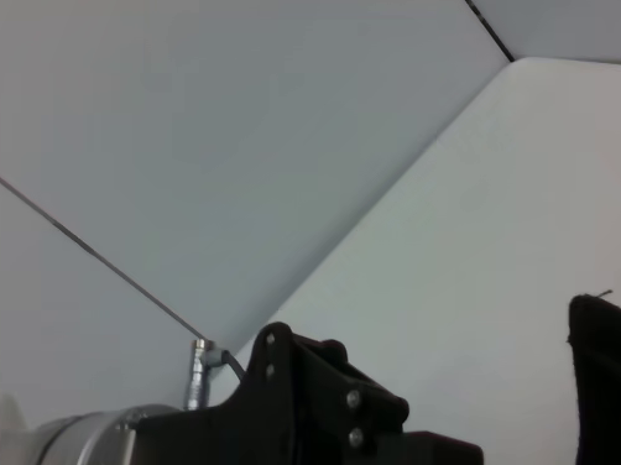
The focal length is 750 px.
Estimate the real-world distance between the point at [471, 187] and the point at [137, 72].
1) 295 millimeters
2) 507 millimeters
Answer: 1)
Quick one: depth of the point at [285, 268]?
1) 723 millimeters
2) 1462 millimeters
Answer: 1)
Which is the far one, the point at [415, 113] or the point at [137, 72]?
1) the point at [137, 72]
2) the point at [415, 113]
Answer: 2)
how far the point at [266, 15] from the point at [565, 126]
1) 157 millimeters
2) 265 millimeters
Answer: 2)
Quick one: depth of the point at [471, 187]?
1) 1066 millimeters
2) 222 millimeters
3) 632 millimeters
4) 374 millimeters
Answer: 3)
Give me the range from the camera to the point at [548, 125].
1) 215 millimeters
2) 616 millimeters
3) 364 millimeters
Answer: 2)
How far off is the point at [266, 15] from whoever took this picture?
1) 304 millimeters
2) 143 millimeters
3) 644 millimeters
4) 1368 millimeters
Answer: 3)
How far apart, point to point, are the point at [548, 125] and the point at [285, 268]?
1) 498 millimeters
2) 914 millimeters
3) 271 millimeters
4) 1678 millimeters
Answer: 3)
